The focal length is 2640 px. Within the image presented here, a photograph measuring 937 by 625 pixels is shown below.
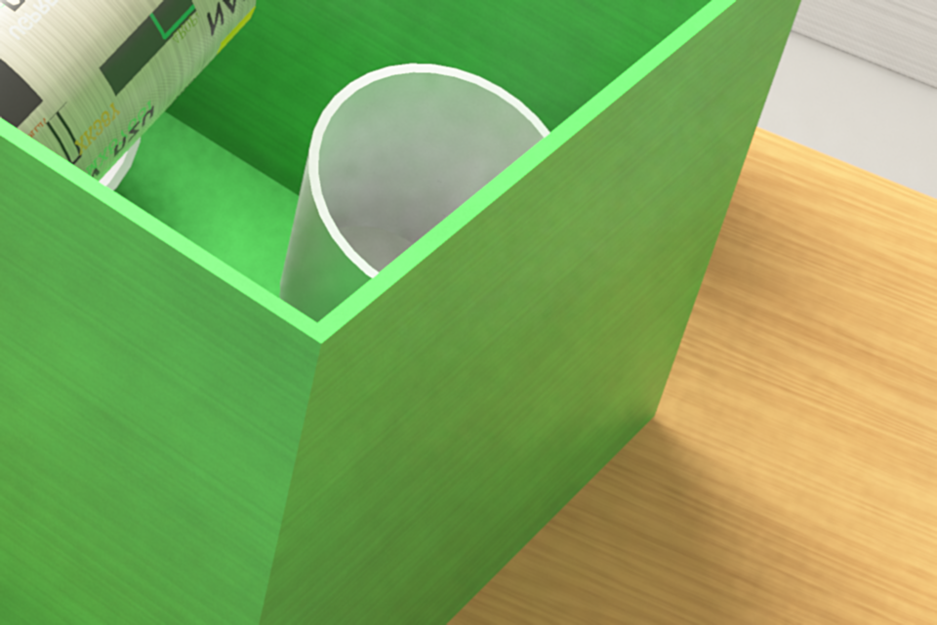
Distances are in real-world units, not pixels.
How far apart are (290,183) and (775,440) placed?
207 millimetres

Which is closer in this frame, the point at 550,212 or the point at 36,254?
the point at 36,254

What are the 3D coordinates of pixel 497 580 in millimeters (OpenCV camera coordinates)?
(10, 90, 884)

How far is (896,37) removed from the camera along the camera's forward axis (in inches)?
103.36

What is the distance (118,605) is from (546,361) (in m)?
0.152

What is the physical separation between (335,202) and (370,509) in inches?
7.24

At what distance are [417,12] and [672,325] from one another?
5.53 inches

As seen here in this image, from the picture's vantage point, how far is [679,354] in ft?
3.219

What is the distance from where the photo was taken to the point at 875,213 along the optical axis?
1.065 metres

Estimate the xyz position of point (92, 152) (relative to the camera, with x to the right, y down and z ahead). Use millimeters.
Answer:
(-110, -47, 772)

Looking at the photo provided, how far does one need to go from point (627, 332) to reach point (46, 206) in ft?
0.832

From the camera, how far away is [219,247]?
970 mm

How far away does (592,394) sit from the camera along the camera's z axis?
867mm

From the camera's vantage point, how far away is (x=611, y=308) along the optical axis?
830mm

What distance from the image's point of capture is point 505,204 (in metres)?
0.691

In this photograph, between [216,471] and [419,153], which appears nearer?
[216,471]

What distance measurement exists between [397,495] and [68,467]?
0.094 metres

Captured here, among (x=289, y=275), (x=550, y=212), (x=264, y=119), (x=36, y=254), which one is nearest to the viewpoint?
(x=36, y=254)

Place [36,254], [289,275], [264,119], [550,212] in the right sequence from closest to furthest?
[36,254] → [550,212] → [289,275] → [264,119]

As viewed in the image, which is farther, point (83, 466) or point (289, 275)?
point (289, 275)

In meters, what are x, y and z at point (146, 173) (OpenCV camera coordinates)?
(-0.121, -0.052, 0.991)

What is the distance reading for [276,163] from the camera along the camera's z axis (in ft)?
3.270

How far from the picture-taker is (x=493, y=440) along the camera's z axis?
798mm
